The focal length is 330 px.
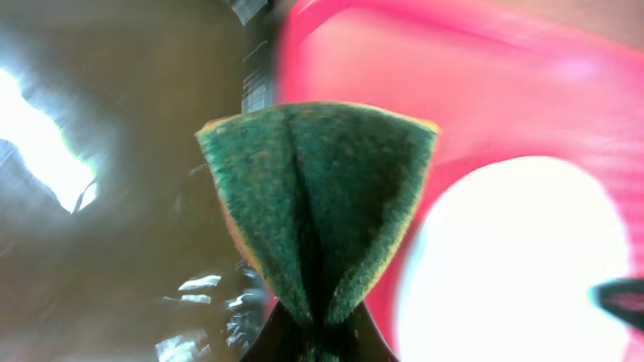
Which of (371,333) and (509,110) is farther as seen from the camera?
(509,110)

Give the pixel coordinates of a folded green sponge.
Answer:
[317, 205]

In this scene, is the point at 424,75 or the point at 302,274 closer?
the point at 302,274

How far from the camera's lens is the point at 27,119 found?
136 mm

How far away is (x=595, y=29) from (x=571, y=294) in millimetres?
198

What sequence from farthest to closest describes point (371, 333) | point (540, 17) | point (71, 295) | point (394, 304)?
point (540, 17)
point (394, 304)
point (71, 295)
point (371, 333)

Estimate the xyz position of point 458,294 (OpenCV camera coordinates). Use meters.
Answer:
(0.086, 0.071, 0.206)

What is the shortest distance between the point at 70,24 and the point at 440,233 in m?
0.216

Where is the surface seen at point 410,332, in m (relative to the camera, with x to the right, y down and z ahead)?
(0.053, 0.090, 0.195)

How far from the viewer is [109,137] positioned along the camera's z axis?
0.476 ft

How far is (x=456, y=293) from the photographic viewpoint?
206mm

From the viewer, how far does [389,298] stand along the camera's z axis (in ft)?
0.625

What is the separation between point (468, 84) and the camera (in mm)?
204

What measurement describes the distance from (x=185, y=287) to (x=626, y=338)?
0.333 m

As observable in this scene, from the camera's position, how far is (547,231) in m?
0.230

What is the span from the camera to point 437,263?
201 mm

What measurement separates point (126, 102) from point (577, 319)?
0.325 m

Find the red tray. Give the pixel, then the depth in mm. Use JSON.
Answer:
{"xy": [483, 91], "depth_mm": 208}

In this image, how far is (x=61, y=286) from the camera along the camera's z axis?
14.0cm

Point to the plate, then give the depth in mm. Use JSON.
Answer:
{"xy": [513, 262], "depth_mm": 220}
